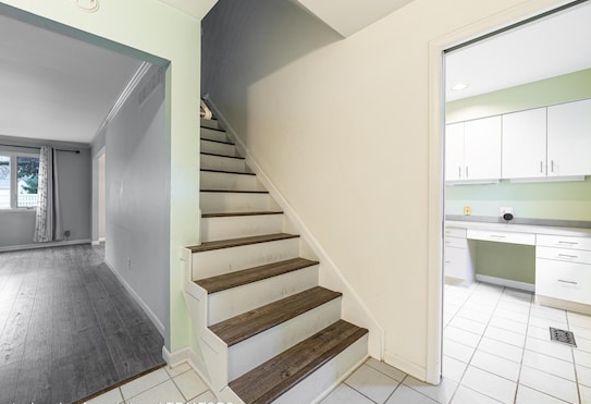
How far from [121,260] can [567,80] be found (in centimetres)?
572

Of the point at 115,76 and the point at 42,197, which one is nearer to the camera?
the point at 115,76

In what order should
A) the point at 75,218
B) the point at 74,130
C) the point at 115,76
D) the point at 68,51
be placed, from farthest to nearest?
the point at 75,218 → the point at 74,130 → the point at 115,76 → the point at 68,51

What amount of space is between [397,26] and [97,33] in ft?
5.76

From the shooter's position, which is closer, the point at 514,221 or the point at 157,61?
the point at 157,61

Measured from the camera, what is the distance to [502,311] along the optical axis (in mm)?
2611

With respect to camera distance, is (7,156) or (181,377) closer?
(181,377)

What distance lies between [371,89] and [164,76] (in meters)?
1.44

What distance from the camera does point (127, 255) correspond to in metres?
3.13

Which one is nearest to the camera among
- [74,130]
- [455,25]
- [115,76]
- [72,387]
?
[455,25]

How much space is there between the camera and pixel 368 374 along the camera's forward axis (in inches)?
66.0

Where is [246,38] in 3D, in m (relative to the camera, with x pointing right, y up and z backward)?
(-0.58, 1.95, -2.98)

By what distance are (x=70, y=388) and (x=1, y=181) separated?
22.0 ft

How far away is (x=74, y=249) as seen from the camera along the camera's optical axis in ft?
18.7

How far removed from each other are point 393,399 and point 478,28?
6.67 feet

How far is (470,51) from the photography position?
7.77 ft

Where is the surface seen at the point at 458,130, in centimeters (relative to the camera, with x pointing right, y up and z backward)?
(226, 100, -351)

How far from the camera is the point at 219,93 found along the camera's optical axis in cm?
361

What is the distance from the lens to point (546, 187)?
2984 millimetres

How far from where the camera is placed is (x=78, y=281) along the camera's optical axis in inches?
141

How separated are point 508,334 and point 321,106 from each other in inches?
96.8

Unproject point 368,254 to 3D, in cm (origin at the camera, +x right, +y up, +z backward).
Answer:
(52, -36, -184)

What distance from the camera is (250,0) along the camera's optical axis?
2901 millimetres
